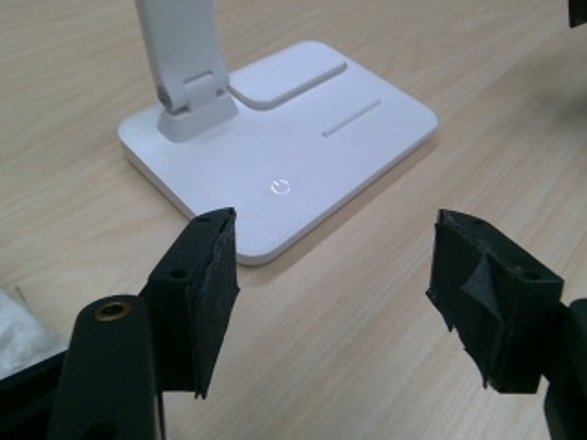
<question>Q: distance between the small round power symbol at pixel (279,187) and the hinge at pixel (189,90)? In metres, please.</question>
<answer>~0.070m</answer>
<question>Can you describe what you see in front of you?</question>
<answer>I see a white device with a flat base and an upright arm, probably a desk lamp, on a light wood-grain surface, with my two black gripper fingers in the foreground and something white at the left edge.</answer>
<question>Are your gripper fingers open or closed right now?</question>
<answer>Wide open</answer>
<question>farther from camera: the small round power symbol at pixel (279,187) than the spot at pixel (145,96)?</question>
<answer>No</answer>
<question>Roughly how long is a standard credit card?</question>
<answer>A standard credit card is about 8.6 centimetres long.</answer>
